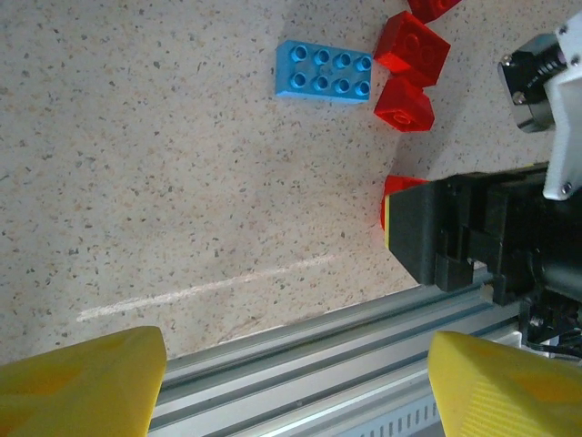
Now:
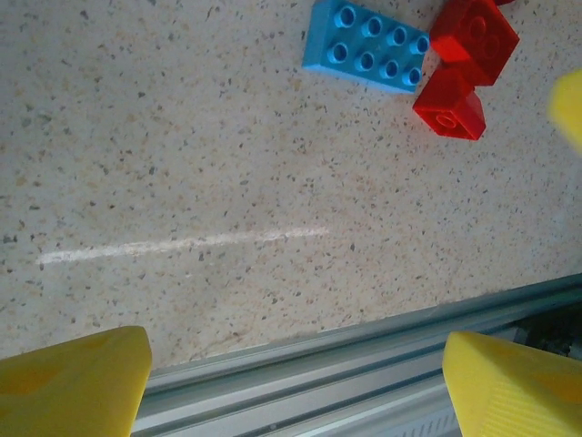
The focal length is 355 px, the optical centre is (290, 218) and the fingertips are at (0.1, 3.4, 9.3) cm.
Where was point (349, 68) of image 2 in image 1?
[309, 90]
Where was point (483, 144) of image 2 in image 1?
[444, 134]
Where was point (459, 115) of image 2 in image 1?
[409, 112]
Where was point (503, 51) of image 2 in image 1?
[438, 57]
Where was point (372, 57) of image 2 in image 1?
[326, 79]
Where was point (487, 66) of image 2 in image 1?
[427, 70]
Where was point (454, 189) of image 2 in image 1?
[426, 176]
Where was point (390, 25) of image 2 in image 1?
[337, 52]
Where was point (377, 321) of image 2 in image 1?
[378, 300]
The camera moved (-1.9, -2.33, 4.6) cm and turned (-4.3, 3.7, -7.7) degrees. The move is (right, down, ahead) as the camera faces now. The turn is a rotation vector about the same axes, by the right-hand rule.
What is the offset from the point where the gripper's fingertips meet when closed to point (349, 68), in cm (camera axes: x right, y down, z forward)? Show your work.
In image 1: (309, 90)
Lens distortion: small
With the camera's turn undone = (309, 90) rotated by (4.3, -3.7, 7.7) degrees = (306, 62)
Parallax in x = 306 - 349 = -43 px
Pixels from centre = 306 - 290 = 16 px
Depth = (focal length · move right - pixels from centre · move ahead) / parallax = (355 · (-1.9) - 16 · 4.6) / (-43) = (-674.5 - 73.6) / (-43) = -748.1 / (-43) = 17.4 cm
Right of the camera = (x - centre x) · depth / focal length = (349 - 290) · 17.4 / 355 = 2.9 cm
Down from the camera = (y - centre y) · depth / focal length = (68 - 218) · 17.4 / 355 = -7.4 cm
From the fingertips = (right, down, depth) - fingertips = (2.9, -7.4, 17.4) - (0.1, 3.4, 9.3) = (2.8, -10.8, 8.1) cm
Between the fingers? no
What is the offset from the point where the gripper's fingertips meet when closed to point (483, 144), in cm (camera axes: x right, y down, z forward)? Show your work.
In image 1: (444, 134)
Lens distortion: small
With the camera's turn undone = (444, 134) rotated by (4.3, -3.7, 7.7) degrees = (431, 128)
Parallax in x = 431 - 483 = -52 px
Pixels from centre = 431 - 290 = 141 px
Depth = (focal length · move right - pixels from centre · move ahead) / parallax = (355 · (-1.9) - 141 · 4.6) / (-52) = (-674.5 - 648.6) / (-52) = -1323.1 / (-52) = 25.4 cm
Right of the camera = (x - centre x) · depth / focal length = (483 - 290) · 25.4 / 355 = 13.8 cm
Down from the camera = (y - centre y) · depth / focal length = (144 - 218) · 25.4 / 355 = -5.3 cm
From the fingertips = (right, down, depth) - fingertips = (13.8, -5.3, 25.4) - (0.1, 3.4, 9.3) = (13.7, -8.7, 16.1) cm
Between the fingers? no
